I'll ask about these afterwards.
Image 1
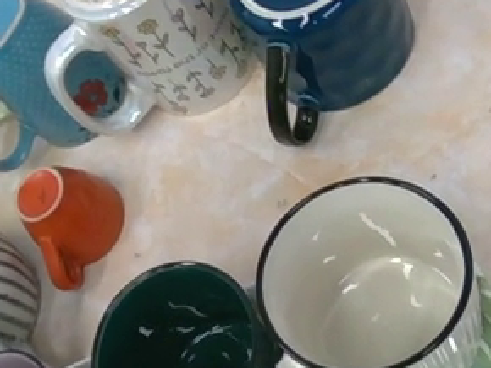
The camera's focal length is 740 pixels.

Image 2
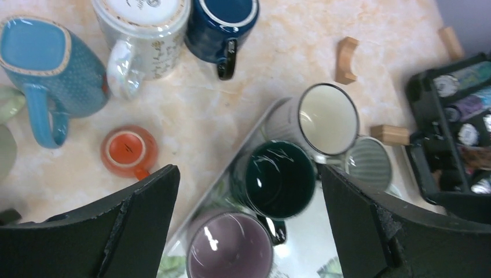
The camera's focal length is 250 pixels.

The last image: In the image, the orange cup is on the left.
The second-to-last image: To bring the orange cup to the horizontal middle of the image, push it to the right.
